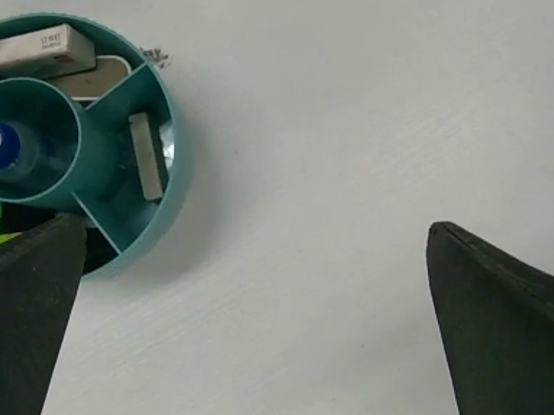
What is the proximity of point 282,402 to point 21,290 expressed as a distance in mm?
295

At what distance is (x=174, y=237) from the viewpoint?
1.274ft

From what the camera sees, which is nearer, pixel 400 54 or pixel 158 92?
pixel 158 92

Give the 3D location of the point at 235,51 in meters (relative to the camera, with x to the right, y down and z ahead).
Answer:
(-0.029, -0.111, 0.397)

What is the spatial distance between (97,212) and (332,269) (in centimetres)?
16.5

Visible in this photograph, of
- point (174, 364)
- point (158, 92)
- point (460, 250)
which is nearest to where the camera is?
point (460, 250)

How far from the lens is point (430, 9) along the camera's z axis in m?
0.402

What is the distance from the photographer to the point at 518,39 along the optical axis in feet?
1.318

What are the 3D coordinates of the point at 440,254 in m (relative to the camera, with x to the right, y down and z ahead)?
(0.039, 0.011, 0.138)

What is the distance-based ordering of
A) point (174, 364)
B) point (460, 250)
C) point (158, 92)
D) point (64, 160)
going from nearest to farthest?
point (460, 250), point (64, 160), point (158, 92), point (174, 364)

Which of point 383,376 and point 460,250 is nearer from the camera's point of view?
point 460,250

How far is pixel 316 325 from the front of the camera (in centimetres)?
38.6

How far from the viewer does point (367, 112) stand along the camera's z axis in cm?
39.6

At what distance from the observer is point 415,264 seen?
1.280 ft

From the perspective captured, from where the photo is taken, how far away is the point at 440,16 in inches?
15.82

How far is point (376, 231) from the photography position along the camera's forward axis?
0.391 meters

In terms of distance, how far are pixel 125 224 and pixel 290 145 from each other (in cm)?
12.7

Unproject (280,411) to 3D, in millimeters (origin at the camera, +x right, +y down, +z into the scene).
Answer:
(2, 134, 383)

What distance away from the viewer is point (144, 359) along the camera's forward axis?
38.3 centimetres

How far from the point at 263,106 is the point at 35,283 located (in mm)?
289

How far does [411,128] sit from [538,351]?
322 mm

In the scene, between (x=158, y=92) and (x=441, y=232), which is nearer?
(x=441, y=232)

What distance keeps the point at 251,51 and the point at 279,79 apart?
2.8 centimetres
